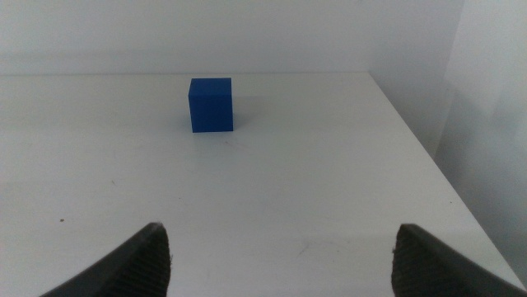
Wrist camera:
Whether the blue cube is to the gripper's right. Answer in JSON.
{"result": false}
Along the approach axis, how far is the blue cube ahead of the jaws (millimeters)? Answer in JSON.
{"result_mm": 348}
